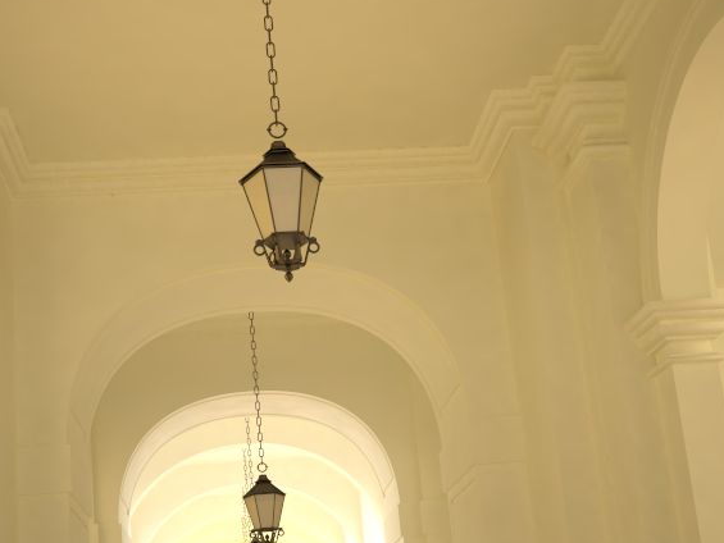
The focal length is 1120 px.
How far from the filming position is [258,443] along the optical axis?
64.7 feet

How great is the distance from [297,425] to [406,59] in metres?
11.5

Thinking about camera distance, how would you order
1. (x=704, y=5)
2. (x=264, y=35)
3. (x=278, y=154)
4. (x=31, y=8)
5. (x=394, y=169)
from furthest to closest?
(x=394, y=169) → (x=264, y=35) → (x=31, y=8) → (x=704, y=5) → (x=278, y=154)

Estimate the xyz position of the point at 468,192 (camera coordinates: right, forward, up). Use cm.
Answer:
(101, 1094, 73)

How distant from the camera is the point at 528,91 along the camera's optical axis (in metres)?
9.96

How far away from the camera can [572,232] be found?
9.55 m

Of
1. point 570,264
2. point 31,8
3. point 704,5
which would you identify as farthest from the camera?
point 570,264

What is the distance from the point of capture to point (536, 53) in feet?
31.1

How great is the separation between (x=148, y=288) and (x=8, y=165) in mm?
1595

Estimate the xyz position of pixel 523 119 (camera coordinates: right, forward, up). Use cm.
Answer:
(139, 1003, 129)

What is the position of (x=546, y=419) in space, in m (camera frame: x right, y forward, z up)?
(1.54, 9.32, -1.23)

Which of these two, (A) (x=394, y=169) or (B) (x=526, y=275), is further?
(A) (x=394, y=169)

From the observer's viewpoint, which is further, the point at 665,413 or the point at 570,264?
the point at 570,264

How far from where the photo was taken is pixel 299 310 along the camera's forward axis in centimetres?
1175

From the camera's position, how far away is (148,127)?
9955 mm

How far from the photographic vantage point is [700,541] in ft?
25.5

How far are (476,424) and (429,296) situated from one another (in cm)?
129

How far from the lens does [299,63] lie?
9264 millimetres

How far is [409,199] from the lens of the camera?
10845 millimetres

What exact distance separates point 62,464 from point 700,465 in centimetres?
526

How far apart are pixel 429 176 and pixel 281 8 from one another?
2817 millimetres

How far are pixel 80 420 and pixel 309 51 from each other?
4050mm
